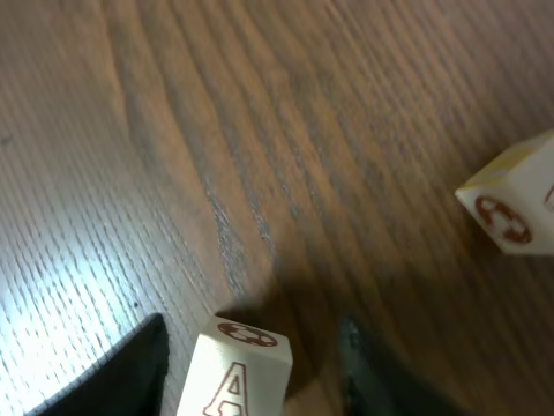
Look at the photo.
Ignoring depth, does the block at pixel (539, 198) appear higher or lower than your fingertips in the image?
The block at pixel (539, 198) is higher in the image.
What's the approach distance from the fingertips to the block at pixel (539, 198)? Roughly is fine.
3 centimeters forward.
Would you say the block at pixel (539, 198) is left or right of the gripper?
Hmm, right.
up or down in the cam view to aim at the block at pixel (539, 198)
Needs to go up.
